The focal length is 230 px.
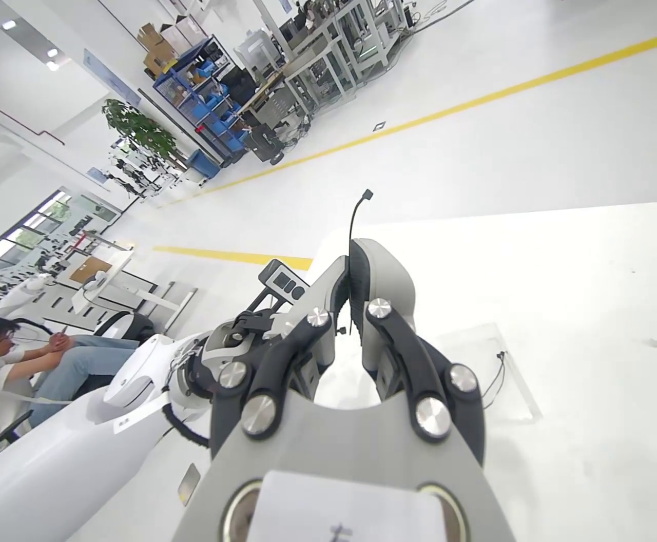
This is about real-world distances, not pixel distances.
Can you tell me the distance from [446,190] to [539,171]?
0.452m

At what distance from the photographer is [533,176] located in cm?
120.2

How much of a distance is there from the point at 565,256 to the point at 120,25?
6224 mm

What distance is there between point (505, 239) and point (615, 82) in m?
1.797

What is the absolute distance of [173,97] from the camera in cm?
404.4

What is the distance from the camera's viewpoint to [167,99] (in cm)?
405.9

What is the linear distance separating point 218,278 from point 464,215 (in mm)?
2302

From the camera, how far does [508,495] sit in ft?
0.710

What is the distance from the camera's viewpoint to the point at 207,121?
170.84 inches

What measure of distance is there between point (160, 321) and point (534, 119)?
363.1 centimetres

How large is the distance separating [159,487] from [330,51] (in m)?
4.385

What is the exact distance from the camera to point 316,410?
0.062 meters

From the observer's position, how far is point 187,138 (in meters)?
4.602

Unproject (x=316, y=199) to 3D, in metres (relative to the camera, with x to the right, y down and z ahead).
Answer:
(-0.310, -0.520, 2.227)

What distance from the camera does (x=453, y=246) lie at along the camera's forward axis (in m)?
0.404

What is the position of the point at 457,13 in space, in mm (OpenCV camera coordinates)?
(1453, -3191, 3041)

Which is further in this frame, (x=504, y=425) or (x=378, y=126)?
(x=378, y=126)

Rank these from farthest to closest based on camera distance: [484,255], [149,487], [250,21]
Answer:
1. [250,21]
2. [149,487]
3. [484,255]

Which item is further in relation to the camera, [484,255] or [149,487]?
[149,487]

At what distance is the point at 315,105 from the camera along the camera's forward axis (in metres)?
3.850

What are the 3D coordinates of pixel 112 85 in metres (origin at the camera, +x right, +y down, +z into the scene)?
(-4.026, -2.861, 3.892)

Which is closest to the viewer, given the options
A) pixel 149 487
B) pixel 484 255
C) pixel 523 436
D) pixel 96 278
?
pixel 523 436

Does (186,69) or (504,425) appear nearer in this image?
(504,425)
